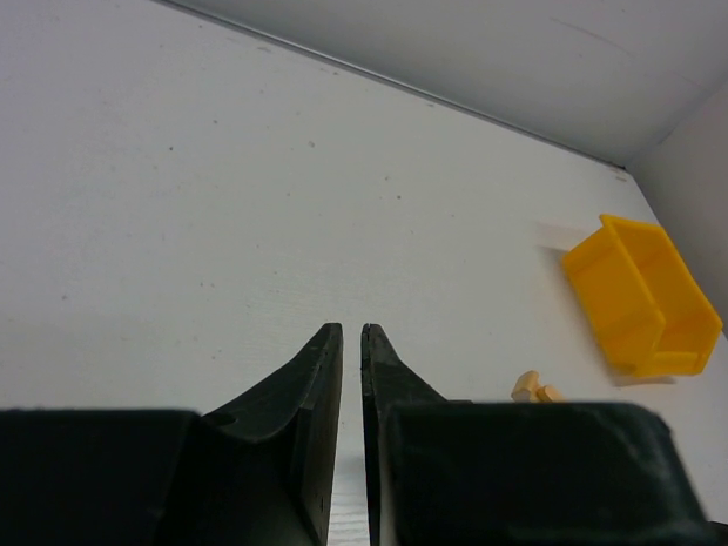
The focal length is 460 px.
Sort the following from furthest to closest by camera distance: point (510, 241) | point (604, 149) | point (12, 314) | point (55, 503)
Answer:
point (604, 149), point (510, 241), point (12, 314), point (55, 503)

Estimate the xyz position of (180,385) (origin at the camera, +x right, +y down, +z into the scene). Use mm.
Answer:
(-116, 71, 288)

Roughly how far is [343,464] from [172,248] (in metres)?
0.197

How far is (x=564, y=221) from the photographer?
0.612 metres

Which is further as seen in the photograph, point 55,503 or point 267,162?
point 267,162

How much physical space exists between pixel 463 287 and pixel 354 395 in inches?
6.89

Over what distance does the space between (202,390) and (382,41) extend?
1.652 ft

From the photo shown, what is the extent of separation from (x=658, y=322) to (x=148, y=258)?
1.505 feet

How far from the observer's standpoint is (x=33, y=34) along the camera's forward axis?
0.387 meters

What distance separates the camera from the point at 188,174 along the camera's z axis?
379mm

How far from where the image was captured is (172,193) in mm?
362

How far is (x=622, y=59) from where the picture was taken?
0.675 meters

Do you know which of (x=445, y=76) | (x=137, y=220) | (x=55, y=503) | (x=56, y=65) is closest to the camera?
(x=55, y=503)

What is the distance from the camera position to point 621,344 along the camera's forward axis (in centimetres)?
48.3

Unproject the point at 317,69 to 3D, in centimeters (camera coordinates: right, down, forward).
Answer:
(-5.5, -24.0, 54.4)

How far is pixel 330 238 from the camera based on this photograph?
0.410 m

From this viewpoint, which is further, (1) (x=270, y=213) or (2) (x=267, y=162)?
(2) (x=267, y=162)

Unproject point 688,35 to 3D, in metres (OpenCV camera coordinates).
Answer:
(0.473, -0.346, 0.665)

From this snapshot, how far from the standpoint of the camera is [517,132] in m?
0.701

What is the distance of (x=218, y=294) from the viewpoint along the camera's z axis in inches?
13.13

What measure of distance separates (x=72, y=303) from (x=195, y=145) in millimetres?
177

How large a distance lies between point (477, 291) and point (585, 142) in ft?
1.645

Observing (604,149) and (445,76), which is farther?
(604,149)
